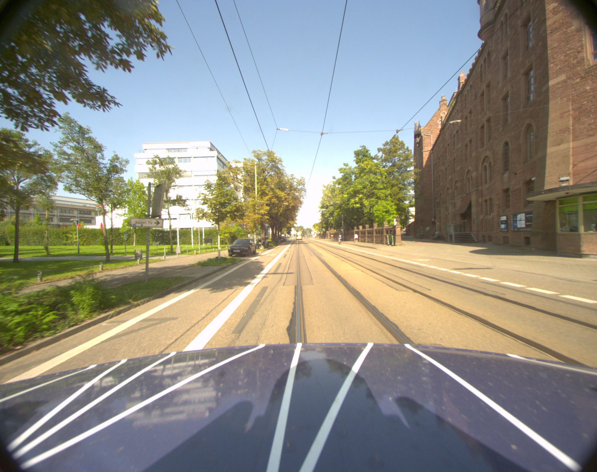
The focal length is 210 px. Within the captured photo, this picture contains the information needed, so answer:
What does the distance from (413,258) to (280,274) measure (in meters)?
9.66

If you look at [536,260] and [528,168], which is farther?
[528,168]

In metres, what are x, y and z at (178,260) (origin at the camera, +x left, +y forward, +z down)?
(8.88, 15.30, 1.63)

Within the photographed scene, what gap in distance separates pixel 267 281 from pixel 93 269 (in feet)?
32.6

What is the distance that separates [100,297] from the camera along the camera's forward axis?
4.90 m

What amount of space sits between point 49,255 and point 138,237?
20.5 metres

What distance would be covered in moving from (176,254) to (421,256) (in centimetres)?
2033

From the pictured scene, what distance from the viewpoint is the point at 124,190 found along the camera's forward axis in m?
21.5

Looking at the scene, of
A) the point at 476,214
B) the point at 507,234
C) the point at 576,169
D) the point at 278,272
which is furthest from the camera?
the point at 476,214

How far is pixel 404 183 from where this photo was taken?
142 feet

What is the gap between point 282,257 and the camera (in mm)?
16171

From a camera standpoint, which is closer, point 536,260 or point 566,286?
point 566,286

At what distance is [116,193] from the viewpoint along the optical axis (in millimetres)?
19661

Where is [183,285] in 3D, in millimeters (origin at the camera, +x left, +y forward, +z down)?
(4140, 7499, 1693)

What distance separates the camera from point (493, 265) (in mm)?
10113

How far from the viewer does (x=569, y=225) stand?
1137cm

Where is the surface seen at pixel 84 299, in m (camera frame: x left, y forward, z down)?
(4.22, 4.12, 1.20)

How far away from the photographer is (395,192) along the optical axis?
130 ft

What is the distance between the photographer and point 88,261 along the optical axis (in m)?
15.9

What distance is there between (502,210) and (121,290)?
25.7 metres

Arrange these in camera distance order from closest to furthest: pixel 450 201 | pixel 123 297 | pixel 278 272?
pixel 123 297
pixel 278 272
pixel 450 201

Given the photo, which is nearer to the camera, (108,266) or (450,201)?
(108,266)

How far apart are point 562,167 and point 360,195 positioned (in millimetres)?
24674
